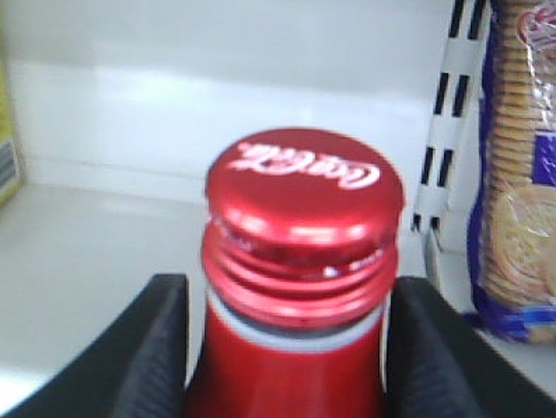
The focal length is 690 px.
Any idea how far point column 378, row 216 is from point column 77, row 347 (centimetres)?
28.0 cm

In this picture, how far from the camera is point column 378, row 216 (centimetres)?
8.8 cm

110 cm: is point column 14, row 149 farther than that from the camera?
no

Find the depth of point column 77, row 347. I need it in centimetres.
33.8 cm

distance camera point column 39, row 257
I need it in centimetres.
40.0 cm

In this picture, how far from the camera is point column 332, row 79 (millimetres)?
413 mm

